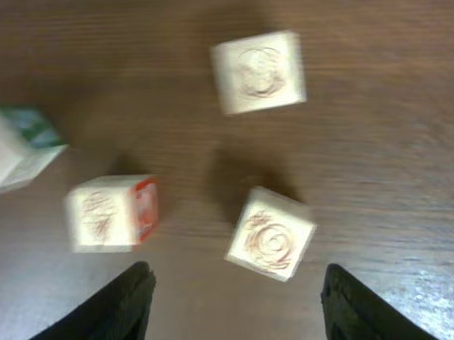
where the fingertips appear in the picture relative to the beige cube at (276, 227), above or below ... below
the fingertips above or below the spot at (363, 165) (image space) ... below
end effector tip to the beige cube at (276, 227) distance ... 0.05 m
